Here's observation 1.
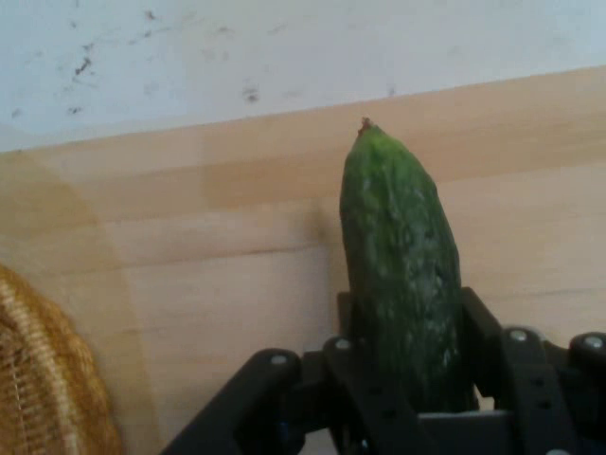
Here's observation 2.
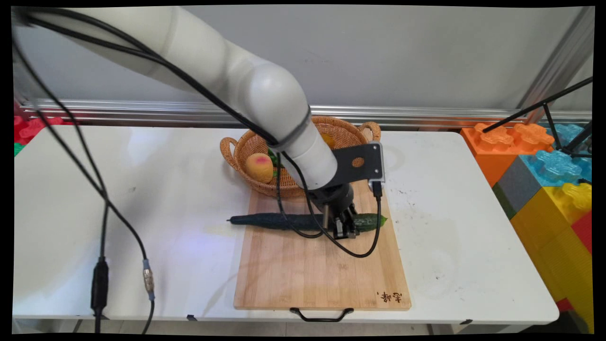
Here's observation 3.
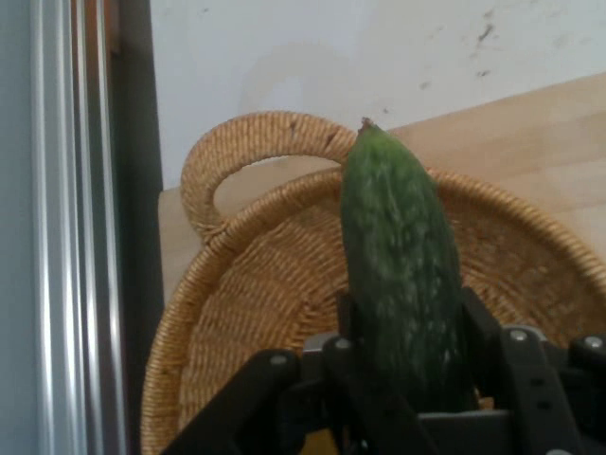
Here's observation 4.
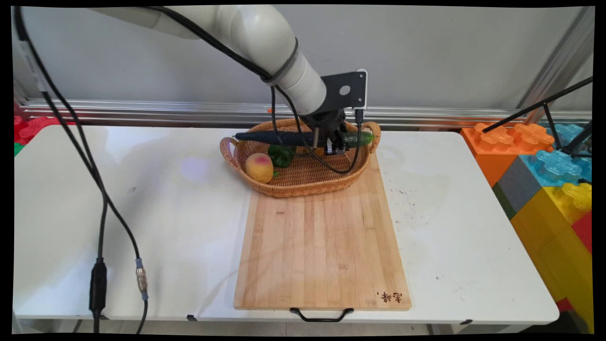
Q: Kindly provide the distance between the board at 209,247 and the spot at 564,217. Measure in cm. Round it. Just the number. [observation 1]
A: 17
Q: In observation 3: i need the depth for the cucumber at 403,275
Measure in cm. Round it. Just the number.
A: 16
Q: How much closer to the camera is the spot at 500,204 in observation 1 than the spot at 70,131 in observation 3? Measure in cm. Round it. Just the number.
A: 21
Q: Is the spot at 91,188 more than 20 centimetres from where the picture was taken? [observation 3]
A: yes
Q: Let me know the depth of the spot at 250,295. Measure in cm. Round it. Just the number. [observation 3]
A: 35
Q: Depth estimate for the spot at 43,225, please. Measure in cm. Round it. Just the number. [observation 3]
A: 48
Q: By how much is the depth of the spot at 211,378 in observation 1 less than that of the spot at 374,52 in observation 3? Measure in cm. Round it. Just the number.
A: 10
